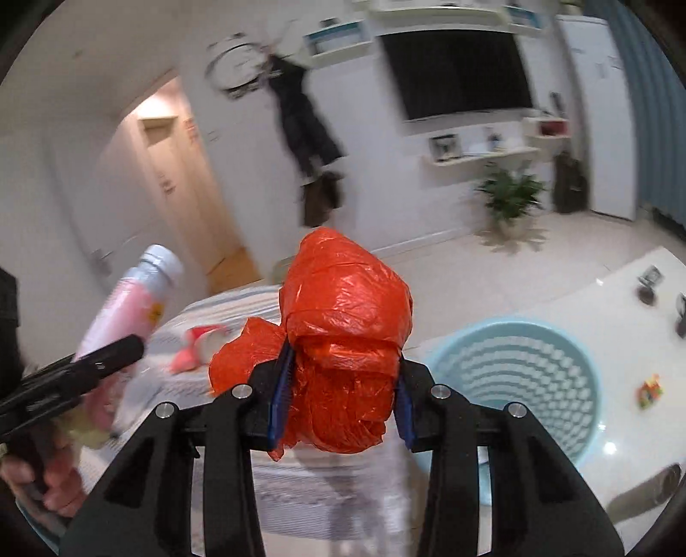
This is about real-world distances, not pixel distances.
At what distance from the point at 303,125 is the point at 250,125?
0.620 metres

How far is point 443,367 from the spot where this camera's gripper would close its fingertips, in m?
0.295

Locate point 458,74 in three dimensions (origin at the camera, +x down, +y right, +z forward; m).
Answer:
(-1.334, 0.761, 1.213)

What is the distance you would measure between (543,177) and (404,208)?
1.256 metres

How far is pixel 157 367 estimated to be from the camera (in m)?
0.381

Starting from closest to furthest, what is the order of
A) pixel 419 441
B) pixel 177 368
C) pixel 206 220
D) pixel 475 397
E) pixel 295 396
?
pixel 419 441
pixel 295 396
pixel 177 368
pixel 475 397
pixel 206 220

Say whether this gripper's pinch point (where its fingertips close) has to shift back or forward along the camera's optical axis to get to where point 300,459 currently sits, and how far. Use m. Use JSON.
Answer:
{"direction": "forward", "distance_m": 0.076}

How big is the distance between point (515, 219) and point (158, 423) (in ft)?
6.386

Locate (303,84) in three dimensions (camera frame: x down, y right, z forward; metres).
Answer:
(-0.999, -0.199, 1.077)

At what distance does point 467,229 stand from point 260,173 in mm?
1570

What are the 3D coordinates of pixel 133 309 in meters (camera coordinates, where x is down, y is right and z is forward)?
(0.021, -0.141, 0.137)

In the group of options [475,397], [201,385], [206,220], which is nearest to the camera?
[201,385]

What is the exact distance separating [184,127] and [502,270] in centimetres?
369.5

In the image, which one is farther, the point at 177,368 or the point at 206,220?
the point at 206,220

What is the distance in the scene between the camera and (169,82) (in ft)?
6.702

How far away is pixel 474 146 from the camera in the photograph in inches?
60.08

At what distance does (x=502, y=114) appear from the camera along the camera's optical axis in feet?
4.510

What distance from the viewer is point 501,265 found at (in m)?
1.428

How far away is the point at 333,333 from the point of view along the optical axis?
8.6 centimetres

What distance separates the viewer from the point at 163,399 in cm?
31.1

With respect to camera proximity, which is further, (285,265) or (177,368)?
(285,265)

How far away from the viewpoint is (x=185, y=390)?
31.7cm

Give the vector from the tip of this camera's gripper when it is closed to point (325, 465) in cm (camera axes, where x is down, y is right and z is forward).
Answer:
(13.2, -1.6, 6.6)

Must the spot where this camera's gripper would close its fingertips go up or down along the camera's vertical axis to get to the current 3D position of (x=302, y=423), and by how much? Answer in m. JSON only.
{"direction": "down", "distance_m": 0.021}

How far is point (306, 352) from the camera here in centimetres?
9.1

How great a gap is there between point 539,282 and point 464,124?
1150mm

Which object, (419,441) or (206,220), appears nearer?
(419,441)
